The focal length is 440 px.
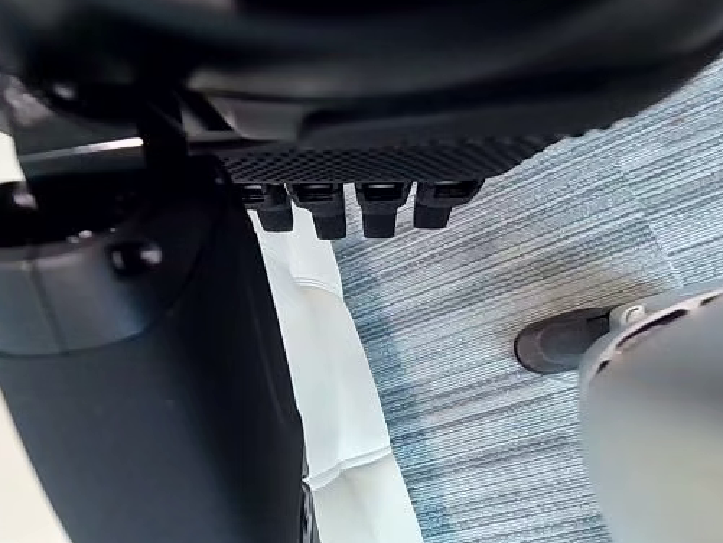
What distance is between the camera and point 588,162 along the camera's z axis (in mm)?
601

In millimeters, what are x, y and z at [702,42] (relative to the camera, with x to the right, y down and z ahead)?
(36, -24, 50)

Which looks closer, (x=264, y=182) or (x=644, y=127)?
(x=264, y=182)

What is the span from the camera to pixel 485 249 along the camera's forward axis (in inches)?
24.61

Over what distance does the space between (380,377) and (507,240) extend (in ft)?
0.86

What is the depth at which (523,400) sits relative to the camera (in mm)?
584

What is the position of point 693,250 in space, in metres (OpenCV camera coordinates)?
(0.403, -0.025, 0.558)

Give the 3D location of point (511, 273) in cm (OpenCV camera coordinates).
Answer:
(20.5, 0.4, 61.2)

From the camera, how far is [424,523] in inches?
23.24

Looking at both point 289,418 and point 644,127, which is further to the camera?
point 644,127

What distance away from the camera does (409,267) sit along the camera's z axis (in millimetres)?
652

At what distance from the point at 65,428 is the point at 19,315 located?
0.01 metres

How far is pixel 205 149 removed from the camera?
59 millimetres

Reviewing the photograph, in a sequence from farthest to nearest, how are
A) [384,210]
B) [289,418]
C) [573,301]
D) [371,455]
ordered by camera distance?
1. [573,301]
2. [371,455]
3. [384,210]
4. [289,418]

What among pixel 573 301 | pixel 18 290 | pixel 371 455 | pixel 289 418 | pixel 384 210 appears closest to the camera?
pixel 18 290

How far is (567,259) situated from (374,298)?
26.5 cm

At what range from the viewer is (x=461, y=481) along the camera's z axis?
58.7 cm

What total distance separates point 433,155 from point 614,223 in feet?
1.97

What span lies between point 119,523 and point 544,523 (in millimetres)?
643

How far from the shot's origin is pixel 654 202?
1.876 ft

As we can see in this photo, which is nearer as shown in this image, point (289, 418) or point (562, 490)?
point (289, 418)

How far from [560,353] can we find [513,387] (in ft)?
0.30

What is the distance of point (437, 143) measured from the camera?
0.210ft
